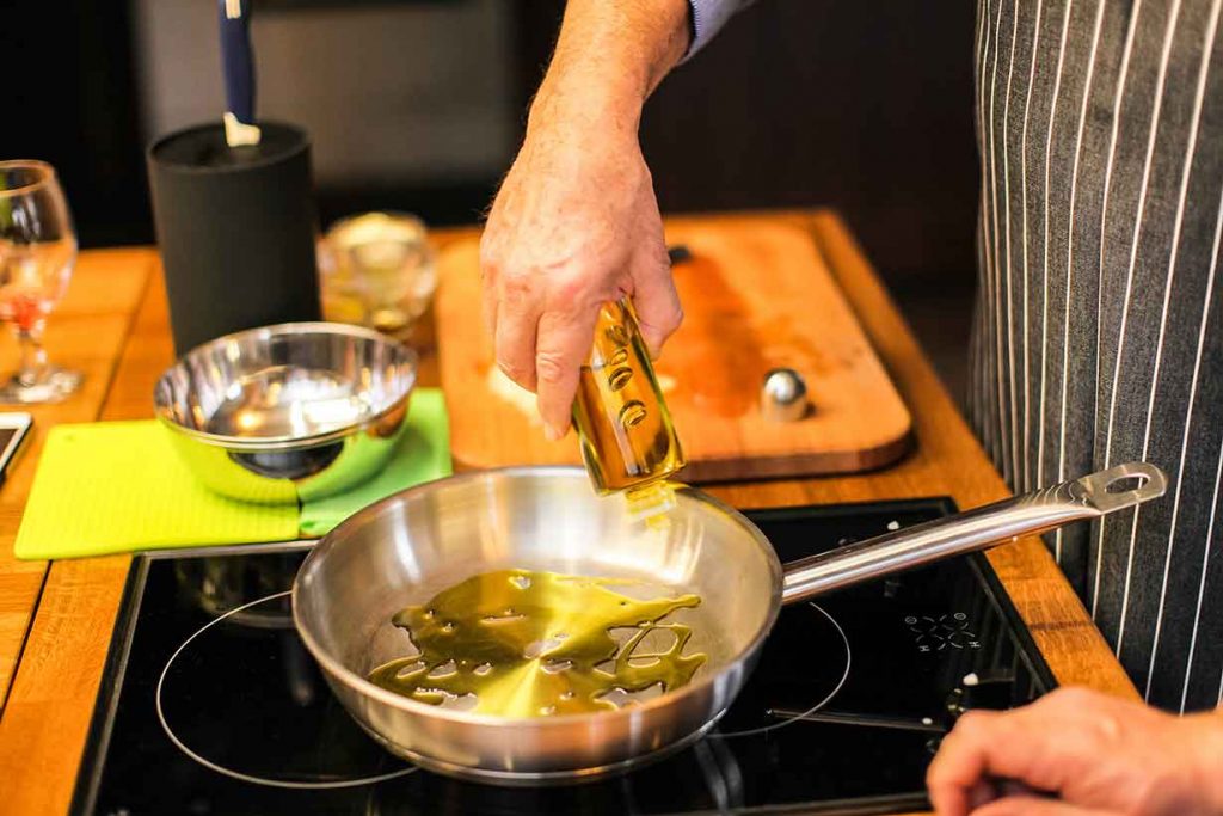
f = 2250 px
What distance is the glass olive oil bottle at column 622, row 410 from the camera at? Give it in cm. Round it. 128 centimetres.
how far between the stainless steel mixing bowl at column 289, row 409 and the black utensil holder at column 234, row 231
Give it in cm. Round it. I get 13 centimetres.
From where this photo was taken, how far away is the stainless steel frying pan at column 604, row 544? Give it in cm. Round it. I'd say 135 centimetres.
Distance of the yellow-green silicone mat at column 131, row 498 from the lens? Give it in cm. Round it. The yellow-green silicone mat at column 131, row 498 sits about 146 centimetres away.
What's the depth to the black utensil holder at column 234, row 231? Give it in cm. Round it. Somewhere near 152 centimetres.
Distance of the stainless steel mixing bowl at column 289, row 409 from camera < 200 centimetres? yes
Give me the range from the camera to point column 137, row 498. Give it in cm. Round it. Roughly 146 centimetres.
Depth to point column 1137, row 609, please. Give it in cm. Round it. 137 centimetres or so.
